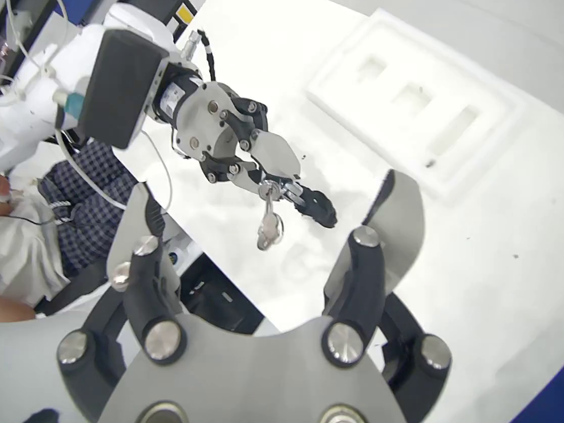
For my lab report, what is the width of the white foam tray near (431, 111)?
0.217 metres wide.

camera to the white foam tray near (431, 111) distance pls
I'd estimate 0.396 metres.

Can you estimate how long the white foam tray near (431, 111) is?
Best guess, 0.332 metres.

